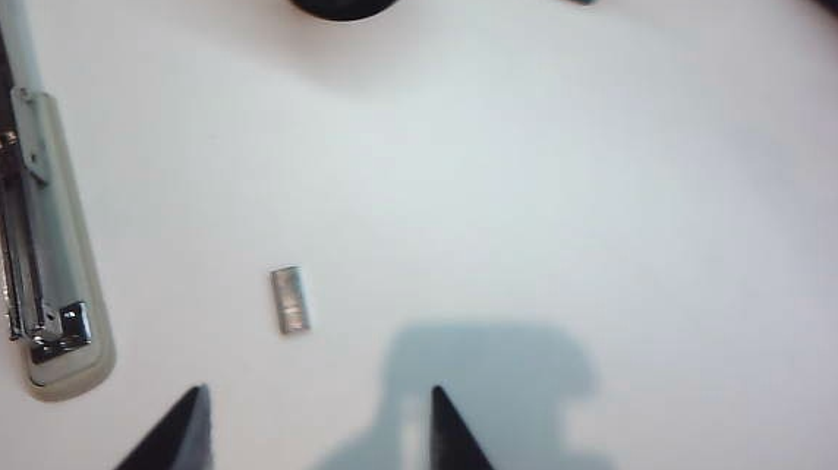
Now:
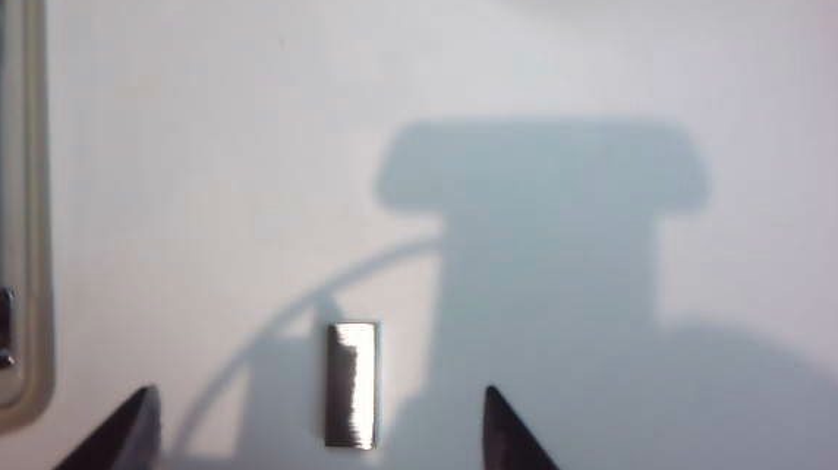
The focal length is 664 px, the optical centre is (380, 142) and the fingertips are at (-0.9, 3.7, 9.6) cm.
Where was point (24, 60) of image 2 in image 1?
[62, 175]
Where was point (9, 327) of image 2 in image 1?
[84, 322]
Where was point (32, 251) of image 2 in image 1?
[91, 278]
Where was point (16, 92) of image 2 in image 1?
[63, 194]
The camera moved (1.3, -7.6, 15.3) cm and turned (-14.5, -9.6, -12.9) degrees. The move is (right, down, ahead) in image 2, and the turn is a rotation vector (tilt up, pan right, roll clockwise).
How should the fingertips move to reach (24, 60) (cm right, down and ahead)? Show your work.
In image 1: (62, 175)
Lens distortion: small
Without the rotation = (62, 175) rotated by (14.5, 9.6, 12.9) degrees = (201, -49)
Parallax in x = 201 - 24 = 177 px
Pixels from centre = 201 - 380 = -179 px
Depth = (focal length * move right - pixels from centre * move ahead) / parallax = (664 * 1.3 - (-179) * 15.3) / 177 = (863.2 - (-2738.7)) / 177 = 3601.9 / 177 = 20.3 cm
Right of the camera = (x - centre x) * depth / focal length = (24 - 380) * 20.3 / 664 = -10.9 cm
Down from the camera = (y - centre y) * depth / focal length = (60 - 142) * 20.3 / 664 = -2.5 cm
Offset = (right, down, depth) - fingertips = (-10.9, -2.5, 20.3) - (-0.9, 3.7, 9.6) = (-10.0, -6.2, 10.7) cm
Between the fingers? no
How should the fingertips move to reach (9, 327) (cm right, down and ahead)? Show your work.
In image 1: (84, 322)
Lens distortion: small
Without the rotation = (84, 322) rotated by (14.5, 9.6, 12.9) degrees = (202, 93)
Parallax in y = 93 - 327 = -234 px
Pixels from centre = 93 - 142 = -49 px
Depth = (focal length * move down - pixels from centre * move ahead) / parallax = (664 * (-7.6) - (-49) * 15.3) / (-234) = (-5046.4 - (-749.7)) / (-234) = -4296.7 / (-234) = 18.4 cm
Right of the camera = (x - centre x) * depth / focal length = (9 - 380) * 18.4 / 664 = -10.3 cm
Down from the camera = (y - centre y) * depth / focal length = (327 - 142) * 18.4 / 664 = 5.1 cm
Offset = (right, down, depth) - fingertips = (-10.3, 5.1, 18.4) - (-0.9, 3.7, 9.6) = (-9.4, 1.4, 8.8) cm
Between the fingers? no
